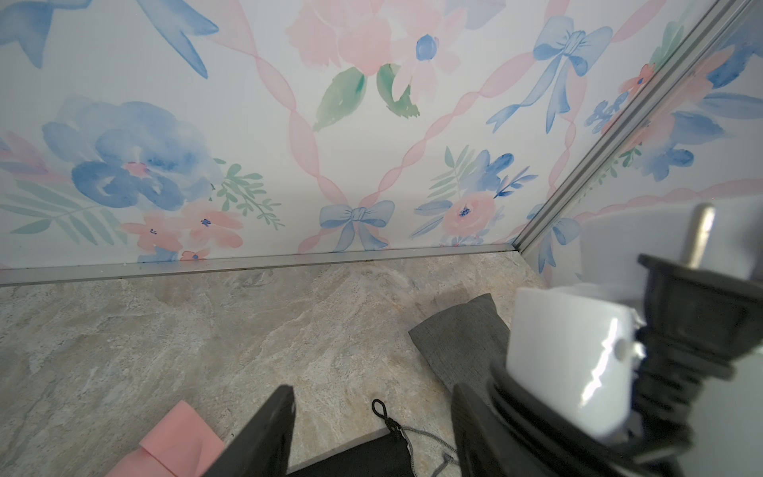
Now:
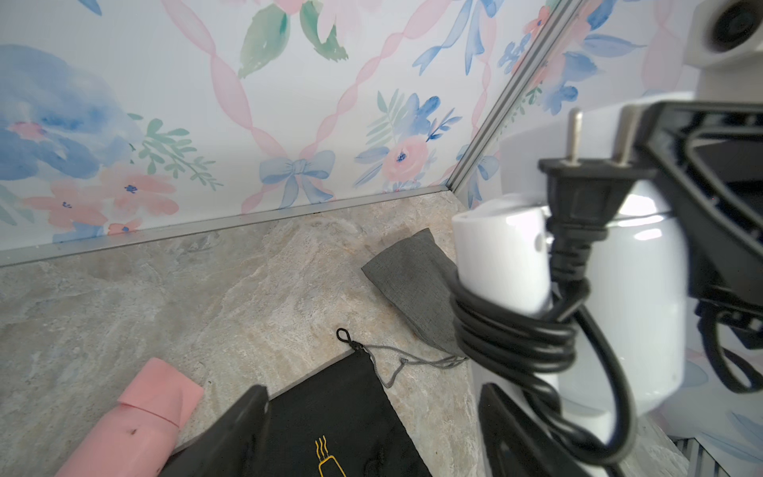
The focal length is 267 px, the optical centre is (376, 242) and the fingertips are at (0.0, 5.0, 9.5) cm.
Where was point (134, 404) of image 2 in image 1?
[153, 453]
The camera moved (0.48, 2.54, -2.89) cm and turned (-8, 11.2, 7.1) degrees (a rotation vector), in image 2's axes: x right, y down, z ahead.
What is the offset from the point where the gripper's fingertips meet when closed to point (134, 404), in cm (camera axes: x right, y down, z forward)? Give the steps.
In image 1: (153, 453)
Lens distortion: small
With the camera's turn undone = (153, 453) rotated by (8, -11.2, -7.1) degrees = (111, 460)
Parallax in y = 460 − 404 = 56 px
Pixels from centre = 460 − 242 = 218 px
Depth = (focal length × move down − pixels from centre × move ahead) / parallax = (267 × 2.54 − 218 × (-2.89)) / 56 = (678.18 − (-630.02)) / 56 = 1308.2 / 56 = 23.4 cm
Right of the camera ≈ -21.2 cm
Down from the camera ≈ 13.3 cm
From the fingertips = (right, down, depth) − fingertips = (-21.2, 13.3, 23.4) − (0.0, 5.0, 9.5) = (-21.2, 8.3, 13.9) cm
Is that point where the fingertips would close? no
